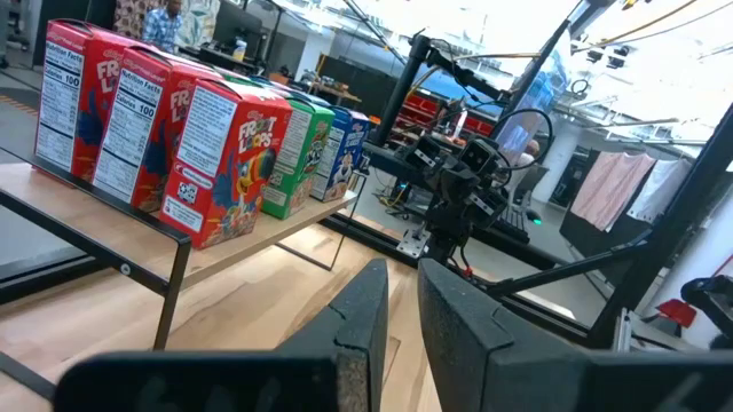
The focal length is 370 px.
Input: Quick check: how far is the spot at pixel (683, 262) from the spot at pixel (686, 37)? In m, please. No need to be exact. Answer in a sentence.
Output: In the real scene, the spot at pixel (683, 262) and the spot at pixel (686, 37) are separated by 2.46 m, point to point.
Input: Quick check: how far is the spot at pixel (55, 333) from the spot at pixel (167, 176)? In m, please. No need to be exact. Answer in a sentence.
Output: In the real scene, the spot at pixel (55, 333) and the spot at pixel (167, 176) are separated by 0.19 m, point to point.
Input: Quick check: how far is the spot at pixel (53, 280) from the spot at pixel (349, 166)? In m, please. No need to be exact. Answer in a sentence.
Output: In the real scene, the spot at pixel (53, 280) and the spot at pixel (349, 166) are separated by 0.37 m, point to point.
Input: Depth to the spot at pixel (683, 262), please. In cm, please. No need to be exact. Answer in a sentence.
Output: The estimated depth of the spot at pixel (683, 262) from the camera is 366 cm.
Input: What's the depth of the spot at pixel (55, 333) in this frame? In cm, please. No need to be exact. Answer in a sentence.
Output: The camera is separated from the spot at pixel (55, 333) by 34 cm.
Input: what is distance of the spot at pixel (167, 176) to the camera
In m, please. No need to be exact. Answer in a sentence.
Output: Looking through the camera, the spot at pixel (167, 176) is about 0.30 m away.
